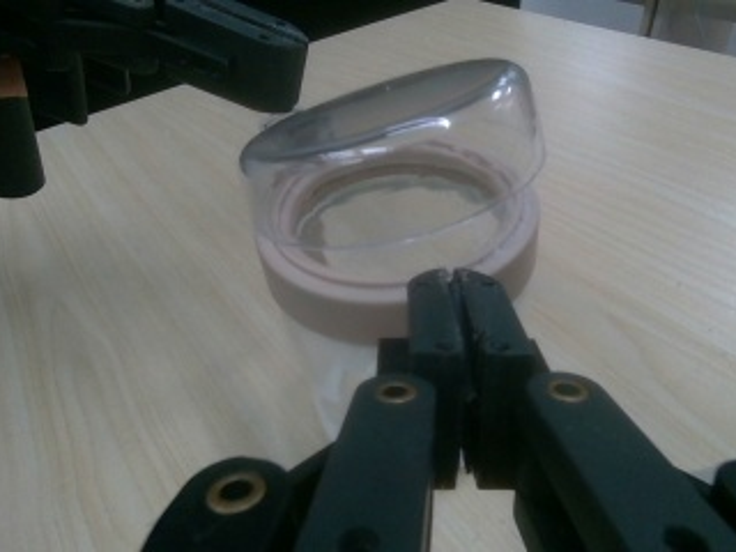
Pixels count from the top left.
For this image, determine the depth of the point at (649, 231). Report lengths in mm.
254 millimetres

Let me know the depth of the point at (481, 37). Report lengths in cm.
49.2 centimetres

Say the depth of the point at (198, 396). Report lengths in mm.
214 millimetres

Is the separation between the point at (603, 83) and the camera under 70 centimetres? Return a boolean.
true

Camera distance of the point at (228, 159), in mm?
364 millimetres

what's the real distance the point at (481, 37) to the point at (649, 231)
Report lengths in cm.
32.2 centimetres

